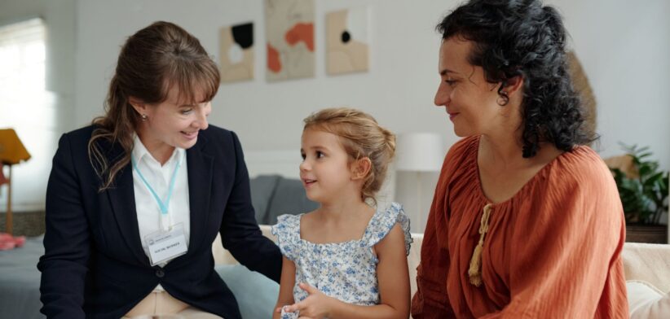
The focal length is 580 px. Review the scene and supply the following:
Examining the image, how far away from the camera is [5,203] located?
18.2 ft

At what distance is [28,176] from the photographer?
5.71 meters

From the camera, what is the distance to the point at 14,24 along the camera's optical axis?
584 centimetres

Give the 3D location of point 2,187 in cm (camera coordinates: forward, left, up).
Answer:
(541, 310, -26)

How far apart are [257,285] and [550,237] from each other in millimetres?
1136

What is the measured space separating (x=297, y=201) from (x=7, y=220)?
329 centimetres

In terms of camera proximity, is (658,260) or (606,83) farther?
(606,83)

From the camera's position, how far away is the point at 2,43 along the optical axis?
229 inches

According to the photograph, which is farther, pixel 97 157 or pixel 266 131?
pixel 266 131

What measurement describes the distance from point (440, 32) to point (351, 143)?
419mm

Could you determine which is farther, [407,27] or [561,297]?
[407,27]

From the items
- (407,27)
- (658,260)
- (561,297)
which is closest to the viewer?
(561,297)

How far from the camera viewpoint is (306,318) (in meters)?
1.41

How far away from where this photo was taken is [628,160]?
3.51 m

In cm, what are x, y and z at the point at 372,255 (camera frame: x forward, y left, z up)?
(152, -10, -25)

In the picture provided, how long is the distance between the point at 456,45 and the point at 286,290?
2.68 feet

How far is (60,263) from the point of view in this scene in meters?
1.49

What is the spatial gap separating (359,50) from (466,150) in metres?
3.17

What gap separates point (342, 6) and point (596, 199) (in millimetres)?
3814

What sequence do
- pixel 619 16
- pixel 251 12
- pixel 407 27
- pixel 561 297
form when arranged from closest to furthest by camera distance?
pixel 561 297, pixel 619 16, pixel 407 27, pixel 251 12

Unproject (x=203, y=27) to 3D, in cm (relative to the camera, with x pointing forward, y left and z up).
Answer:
(550, 125, 126)

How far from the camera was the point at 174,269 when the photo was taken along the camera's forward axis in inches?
63.5

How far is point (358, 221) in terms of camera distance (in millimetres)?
1580
